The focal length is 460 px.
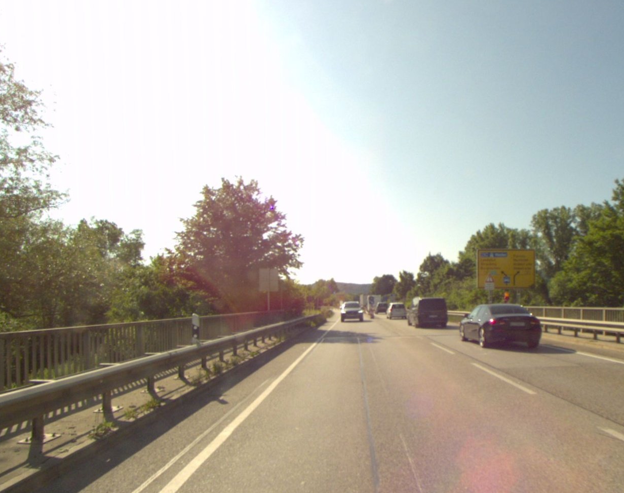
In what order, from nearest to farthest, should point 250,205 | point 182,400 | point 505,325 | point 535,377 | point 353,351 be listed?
point 182,400 < point 535,377 < point 505,325 < point 353,351 < point 250,205

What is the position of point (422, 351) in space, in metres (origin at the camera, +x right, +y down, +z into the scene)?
(3.57, 3.37, 14.19)

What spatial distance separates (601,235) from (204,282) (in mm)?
23173

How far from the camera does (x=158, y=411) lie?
6.69 m

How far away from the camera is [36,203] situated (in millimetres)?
13022

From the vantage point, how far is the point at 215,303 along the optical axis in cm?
3023

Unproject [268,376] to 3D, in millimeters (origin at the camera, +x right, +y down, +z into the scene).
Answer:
(-985, 3023, 10470)

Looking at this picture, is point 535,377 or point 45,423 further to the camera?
point 535,377

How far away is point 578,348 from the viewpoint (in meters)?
13.8

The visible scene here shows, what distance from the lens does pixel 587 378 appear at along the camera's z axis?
8707 millimetres

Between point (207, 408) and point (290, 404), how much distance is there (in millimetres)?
1371

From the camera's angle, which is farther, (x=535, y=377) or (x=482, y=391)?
(x=535, y=377)

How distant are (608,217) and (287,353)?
842 inches

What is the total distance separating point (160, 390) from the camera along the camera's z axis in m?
8.19

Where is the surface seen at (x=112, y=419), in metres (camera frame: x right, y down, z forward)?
(-2.66, 2.33, 6.17)

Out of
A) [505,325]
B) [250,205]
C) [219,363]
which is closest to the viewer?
[219,363]

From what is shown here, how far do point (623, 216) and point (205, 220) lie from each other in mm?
24692

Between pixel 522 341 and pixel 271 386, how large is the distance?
25.9 ft

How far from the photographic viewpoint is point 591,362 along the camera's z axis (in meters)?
11.0

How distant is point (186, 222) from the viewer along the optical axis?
102 feet

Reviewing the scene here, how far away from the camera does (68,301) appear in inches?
462

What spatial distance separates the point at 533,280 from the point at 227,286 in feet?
67.0

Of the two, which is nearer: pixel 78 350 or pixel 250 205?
pixel 78 350
